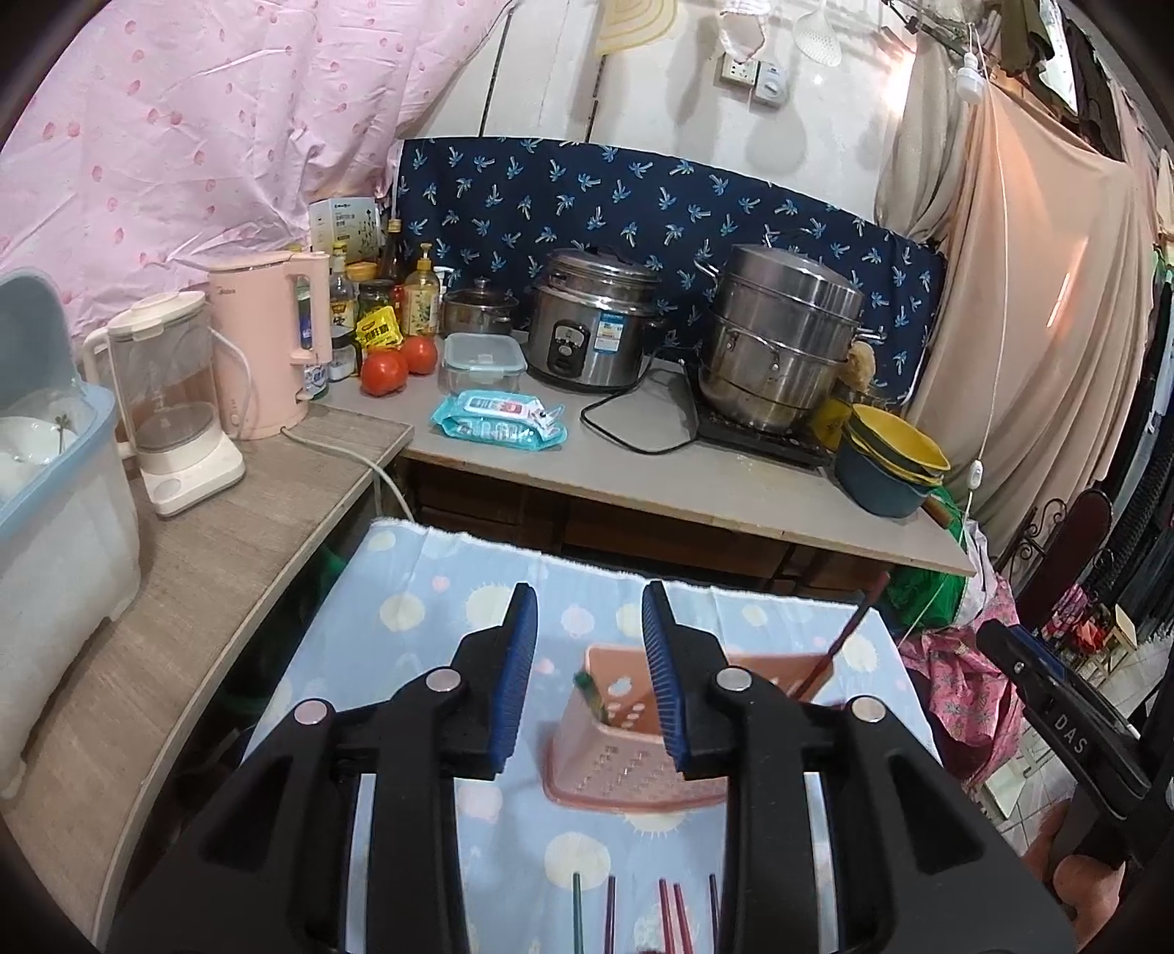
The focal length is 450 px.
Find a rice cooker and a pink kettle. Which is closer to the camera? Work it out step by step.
Rice cooker: pixel (591, 327), depth ≈ 79.8 cm
Pink kettle: pixel (261, 342), depth ≈ 44.8 cm
Compare the depths: 44.8 < 79.8
Answer: pink kettle
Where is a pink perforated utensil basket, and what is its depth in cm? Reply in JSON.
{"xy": [624, 756], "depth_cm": 22.5}
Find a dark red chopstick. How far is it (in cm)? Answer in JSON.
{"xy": [843, 638], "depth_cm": 27.6}
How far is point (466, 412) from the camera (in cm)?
65.0
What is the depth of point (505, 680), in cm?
8.1
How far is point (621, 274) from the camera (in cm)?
77.4
